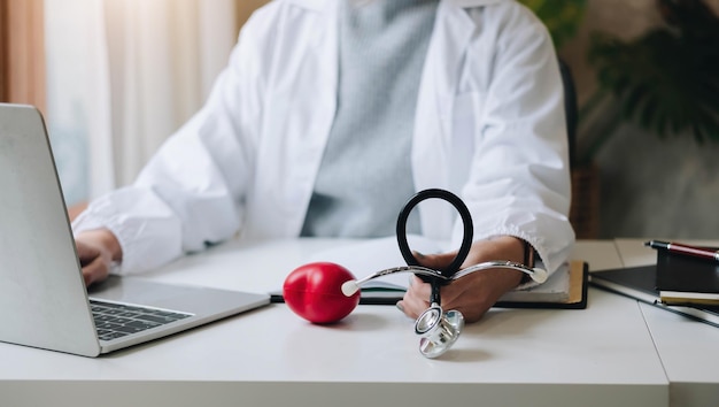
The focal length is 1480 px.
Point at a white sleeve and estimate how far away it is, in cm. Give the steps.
Pixel: (524, 145)
Edge pixels: (519, 7), (551, 271)
Apparent size = √((551 - 519)² + (271 - 7)²) = 266 px
Physical size ≈ 33.1 cm
Depth = focal length · physical size / apparent size = 1480 · 33.1 / 266 = 184.2 cm
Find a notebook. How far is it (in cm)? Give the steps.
Pixel: (397, 283)
Edge pixels: (308, 260), (586, 290)
Apparent size = √((586 - 308)² + (290 - 260)²) = 280 px
Physical size ≈ 30.4 cm
Depth = focal length · physical size / apparent size = 1480 · 30.4 / 280 = 160.7 cm
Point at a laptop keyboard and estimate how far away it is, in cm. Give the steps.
Pixel: (129, 319)
Edge pixels: (94, 319), (191, 315)
Apparent size = √((191 - 94)² + (319 - 315)²) = 97 px
Physical size ≈ 9.6 cm
Depth = focal length · physical size / apparent size = 1480 · 9.6 / 97 = 146.5 cm
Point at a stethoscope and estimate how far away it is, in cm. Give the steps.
Pixel: (435, 317)
Edge pixels: (431, 356), (447, 191)
Apparent size = √((447 - 431)² + (356 - 191)²) = 166 px
Physical size ≈ 15.6 cm
Depth = focal length · physical size / apparent size = 1480 · 15.6 / 166 = 139.1 cm
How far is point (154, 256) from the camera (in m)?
1.798
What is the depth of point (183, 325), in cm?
145.0
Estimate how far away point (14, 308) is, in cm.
138.3
